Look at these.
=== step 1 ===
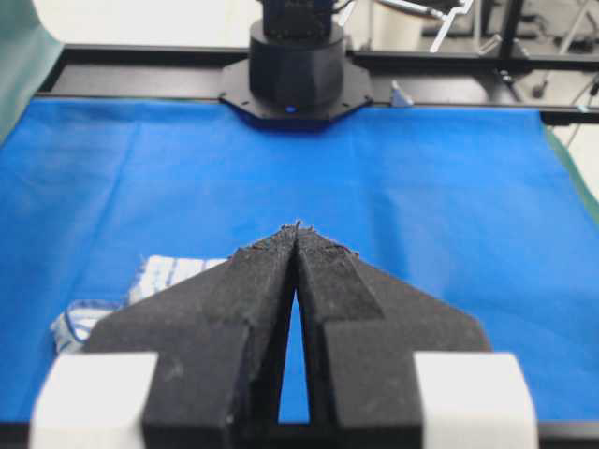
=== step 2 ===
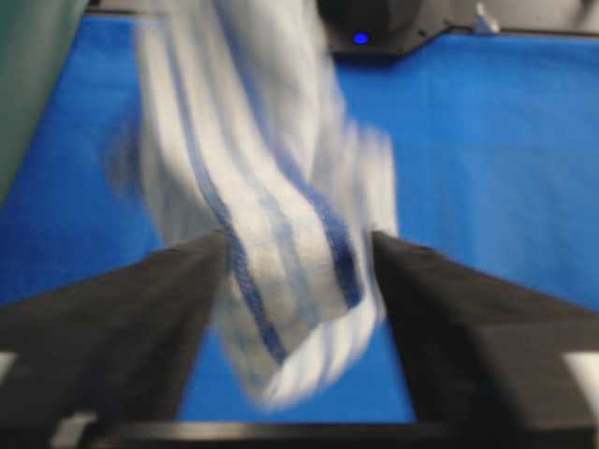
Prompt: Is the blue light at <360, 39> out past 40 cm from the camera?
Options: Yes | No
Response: Yes

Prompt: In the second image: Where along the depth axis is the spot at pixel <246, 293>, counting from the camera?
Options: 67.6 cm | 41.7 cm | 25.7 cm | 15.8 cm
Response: 15.8 cm

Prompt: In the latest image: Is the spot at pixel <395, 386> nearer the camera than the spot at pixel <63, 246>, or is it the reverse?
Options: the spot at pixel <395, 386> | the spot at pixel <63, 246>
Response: the spot at pixel <395, 386>

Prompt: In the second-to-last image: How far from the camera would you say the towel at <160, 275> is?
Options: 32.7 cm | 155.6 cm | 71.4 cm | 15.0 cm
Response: 15.0 cm

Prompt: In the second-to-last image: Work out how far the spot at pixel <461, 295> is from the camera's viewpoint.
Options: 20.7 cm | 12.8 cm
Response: 12.8 cm

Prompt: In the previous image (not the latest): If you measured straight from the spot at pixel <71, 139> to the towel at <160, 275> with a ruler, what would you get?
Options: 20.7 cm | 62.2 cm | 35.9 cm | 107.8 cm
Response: 62.2 cm

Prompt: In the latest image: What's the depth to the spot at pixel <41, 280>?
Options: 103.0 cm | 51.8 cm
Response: 51.8 cm

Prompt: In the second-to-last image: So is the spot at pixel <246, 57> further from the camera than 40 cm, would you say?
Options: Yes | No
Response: Yes

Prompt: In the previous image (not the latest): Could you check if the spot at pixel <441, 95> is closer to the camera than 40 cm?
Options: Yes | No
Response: No

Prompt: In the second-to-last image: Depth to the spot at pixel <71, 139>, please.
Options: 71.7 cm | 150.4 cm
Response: 71.7 cm

